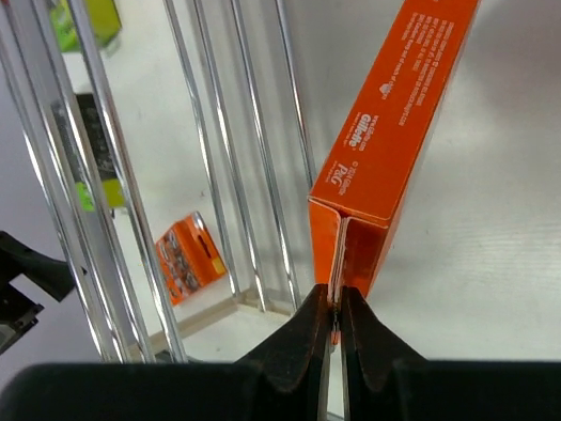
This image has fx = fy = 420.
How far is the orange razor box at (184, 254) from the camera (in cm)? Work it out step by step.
Actual size ≈ 9.7 cm
Endpoints: (171, 226), (200, 288)
Apparent size = √((200 - 171)² + (288 - 226)²) = 68 px
Depth = focal length × actual size / apparent size = 420 × 9.7 / 68 = 59.9 cm
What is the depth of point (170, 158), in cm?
58.9
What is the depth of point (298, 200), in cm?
44.2
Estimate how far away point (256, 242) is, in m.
0.52
